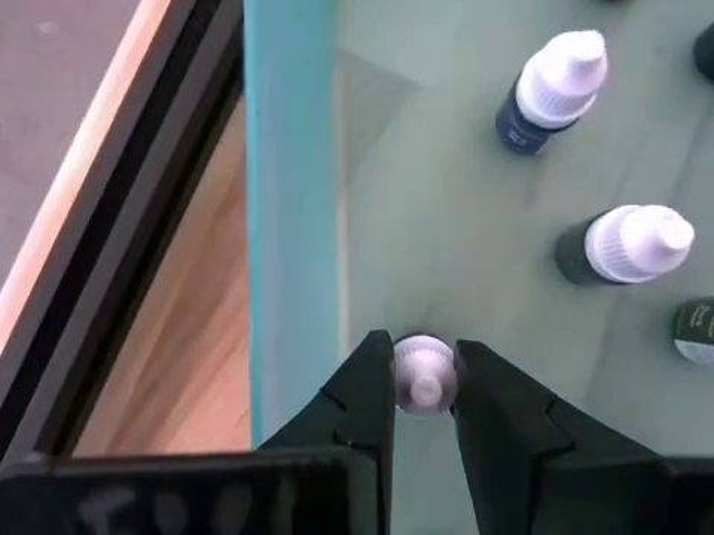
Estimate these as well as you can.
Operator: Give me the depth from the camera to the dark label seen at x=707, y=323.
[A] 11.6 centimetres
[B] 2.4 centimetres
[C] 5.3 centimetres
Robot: [A]
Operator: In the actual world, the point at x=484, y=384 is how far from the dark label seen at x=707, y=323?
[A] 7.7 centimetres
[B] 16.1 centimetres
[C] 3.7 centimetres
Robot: [A]
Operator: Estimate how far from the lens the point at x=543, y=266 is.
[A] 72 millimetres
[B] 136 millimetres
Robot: [B]
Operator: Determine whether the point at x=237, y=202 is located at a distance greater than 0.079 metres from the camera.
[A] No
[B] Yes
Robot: [B]
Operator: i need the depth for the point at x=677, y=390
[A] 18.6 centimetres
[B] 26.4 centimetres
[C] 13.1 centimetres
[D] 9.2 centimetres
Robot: [C]
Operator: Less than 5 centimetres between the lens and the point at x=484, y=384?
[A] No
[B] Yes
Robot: [A]
